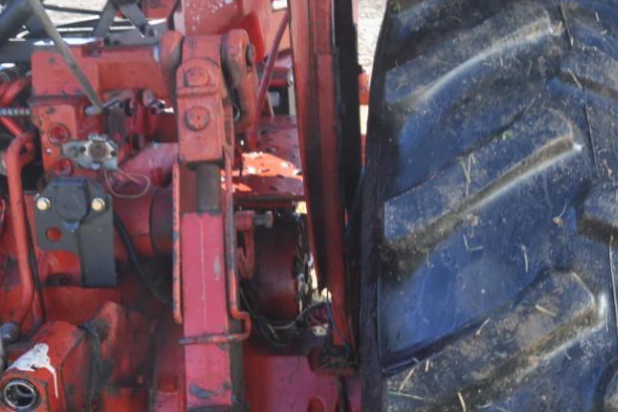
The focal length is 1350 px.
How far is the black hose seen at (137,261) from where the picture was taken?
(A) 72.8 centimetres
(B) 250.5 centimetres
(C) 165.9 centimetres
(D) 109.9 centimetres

C

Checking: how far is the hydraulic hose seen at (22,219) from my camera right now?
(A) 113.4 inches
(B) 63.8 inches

B

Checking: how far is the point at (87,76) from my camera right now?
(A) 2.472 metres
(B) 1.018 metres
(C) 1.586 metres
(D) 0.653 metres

C

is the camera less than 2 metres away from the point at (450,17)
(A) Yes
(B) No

A

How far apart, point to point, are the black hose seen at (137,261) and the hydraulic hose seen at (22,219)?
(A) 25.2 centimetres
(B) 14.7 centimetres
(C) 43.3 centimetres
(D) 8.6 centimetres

B

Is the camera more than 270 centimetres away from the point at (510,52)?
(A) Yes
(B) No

B

